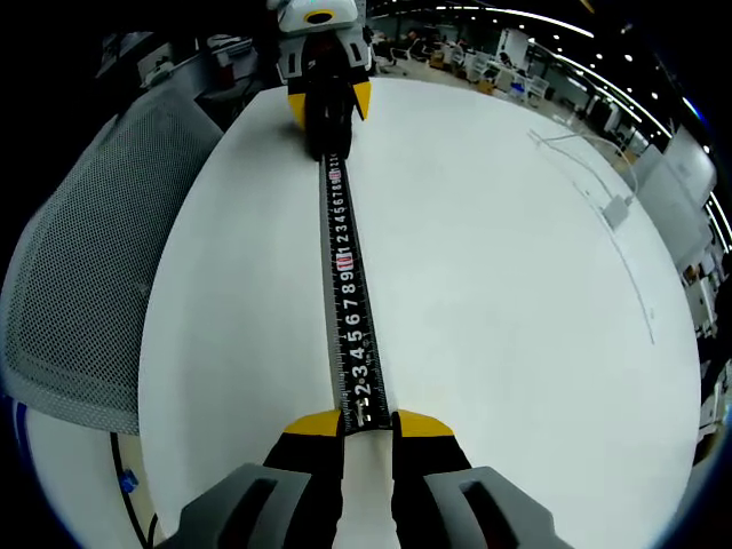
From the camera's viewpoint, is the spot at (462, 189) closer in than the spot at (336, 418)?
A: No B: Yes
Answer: A: No
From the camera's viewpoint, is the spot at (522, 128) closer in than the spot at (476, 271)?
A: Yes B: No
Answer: B: No
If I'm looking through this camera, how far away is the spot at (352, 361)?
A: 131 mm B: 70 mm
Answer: A: 131 mm
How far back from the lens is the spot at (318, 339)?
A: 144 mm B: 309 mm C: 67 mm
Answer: A: 144 mm
